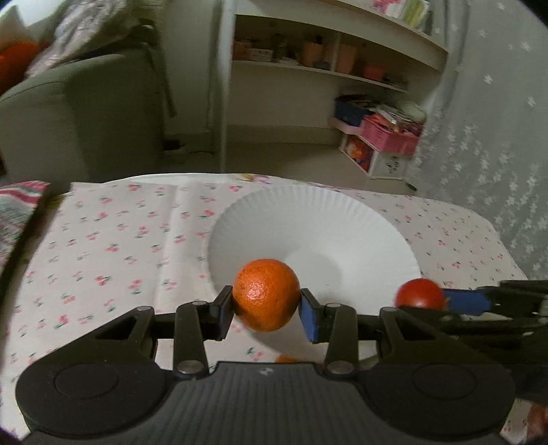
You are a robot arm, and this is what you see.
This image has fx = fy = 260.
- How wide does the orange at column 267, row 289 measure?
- 3.5 centimeters
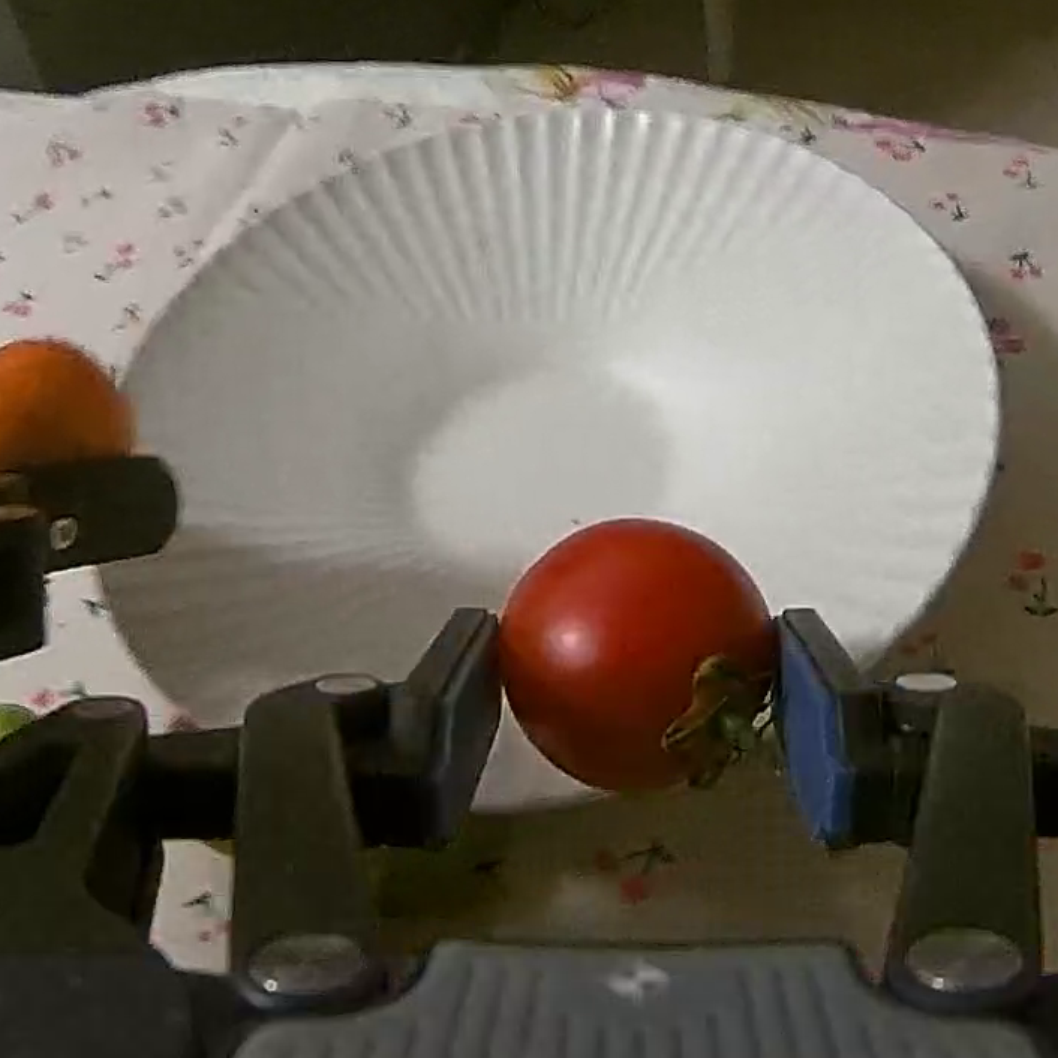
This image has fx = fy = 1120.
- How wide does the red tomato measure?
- 3.2 centimeters
